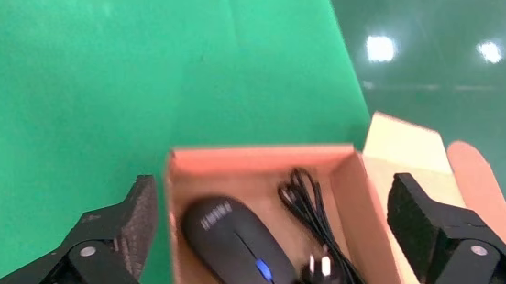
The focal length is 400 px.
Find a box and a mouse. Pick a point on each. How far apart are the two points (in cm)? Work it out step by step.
Box: at (240, 171), depth ~ 37.6 cm
Mouse: at (232, 242), depth ~ 32.0 cm
Difference across the image ~ 5.7 cm
Depth difference = 37.6 - 32.0 = 5.6 cm
Straight-line distance = sqrt(difference across the image**2 + depth difference**2) = sqrt(5.7**2 + 5.6**2) = 8.0 cm
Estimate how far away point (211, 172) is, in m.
0.36
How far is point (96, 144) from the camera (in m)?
0.35
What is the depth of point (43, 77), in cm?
36.6
